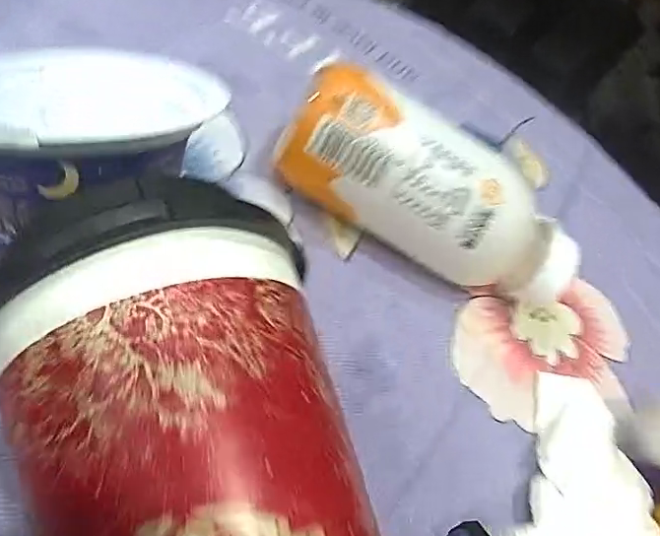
1. Which one is less deep in the scene, the surface at <12, 195> or the surface at <59, 254>? Tell me briefly.
Looks like the surface at <59, 254>.
2. Estimate, in the real 3D scene, the distance from the surface at <604, 516> to the surface at <383, 449>. I need it in cm. No need to be exact. Tell me briefly.
Close to 10cm.
3. Give me the range from the camera to the surface at <604, 516>. I need it in cm. No need to be exact. Tell me briefly.
Somewhere near 22cm.
4. Let me know whether the surface at <183, 418> is farther from the camera than 20cm.
no
